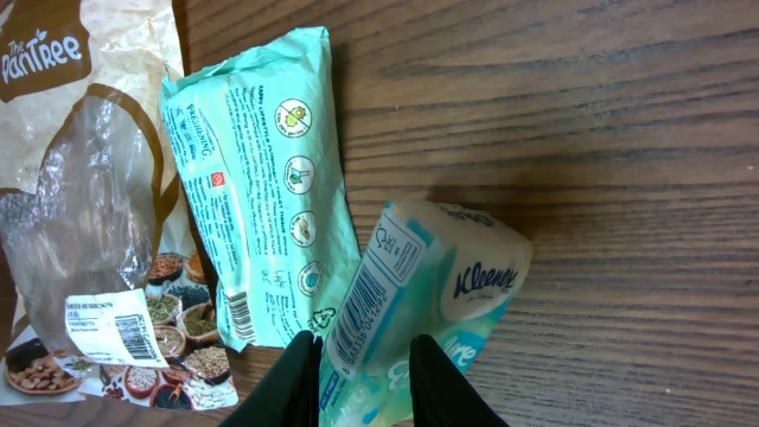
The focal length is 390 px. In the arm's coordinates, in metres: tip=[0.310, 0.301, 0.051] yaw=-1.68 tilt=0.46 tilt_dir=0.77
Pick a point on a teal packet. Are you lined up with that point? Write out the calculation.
Teal packet: at (439, 279)
Going straight down, the gripper lands at: (375, 352)
Offset right in the picture ≈ 0.015 m
Offset up in the picture ≈ 0.019 m
Picture right, in the arm's axes = (cos(yaw), sin(yaw)) = (cos(-1.68), sin(-1.68)) = (-0.109, -0.994)
Picture up, in the arm's axes = (-sin(yaw), cos(yaw)) = (0.994, -0.109)
Move = offset right × picture right + offset up × picture up = 0.015 × (-0.109, -0.994) + 0.019 × (0.994, -0.109) = (0.017, -0.017) m
Goal = tip + move = (0.310, 0.301) + (0.017, -0.017) = (0.327, 0.284) m
Length of the move = √(0.017² + (-0.017)²) = 0.024 m
Lined up (within 0.02 m)? 0.024 ≥ 0.02, so no
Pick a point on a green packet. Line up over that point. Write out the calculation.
Green packet: at (246, 112)
Going straight down, the gripper lands at: (375, 352)
Offset right in the picture ≈ -0.061 m
Offset up in the picture ≈ 0.064 m
Picture right, in the arm's axes = (cos(yaw), sin(yaw)) = (cos(-1.68), sin(-1.68)) = (-0.109, -0.994)
Picture up, in the arm's axes = (-sin(yaw), cos(yaw)) = (0.994, -0.109)
Move = offset right × picture right + offset up × picture up = -0.061 × (-0.109, -0.994) + 0.064 × (0.994, -0.109) = (0.070, 0.054) m
Goal = tip + move = (0.310, 0.301) + (0.070, 0.054) = (0.380, 0.355) m
Length of the move = √(0.070² + 0.054²) = 0.088 m
Lined up before moving (within 0.02 m)? 0.088 ≥ 0.02, so no
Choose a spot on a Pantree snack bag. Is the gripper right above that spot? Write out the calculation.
Pantree snack bag: at (116, 333)
Going straight down, the gripper lands at: (375, 352)
Offset right in the picture ≈ -0.135 m
Offset up in the picture ≈ -0.032 m, ignoring height (the point only appears above the landing spot because of the viewpoint)
Picture right, in the arm's axes = (cos(yaw), sin(yaw)) = (cos(-1.68), sin(-1.68)) = (-0.109, -0.994)
Picture up, in the arm's axes = (-sin(yaw), cos(yaw)) = (0.994, -0.109)
Move = offset right × picture right + offset up × picture up = -0.135 × (-0.109, -0.994) + (-0.032) × (0.994, -0.109) = (-0.017, 0.138) m
Goal = tip + move = (0.310, 0.301) + (-0.017, 0.138) = (0.293, 0.439) m
Length of the move = √((-0.017)² + 0.138²) = 0.139 m
Lined up (within 0.02 m)? 0.139 ≥ 0.02, so no
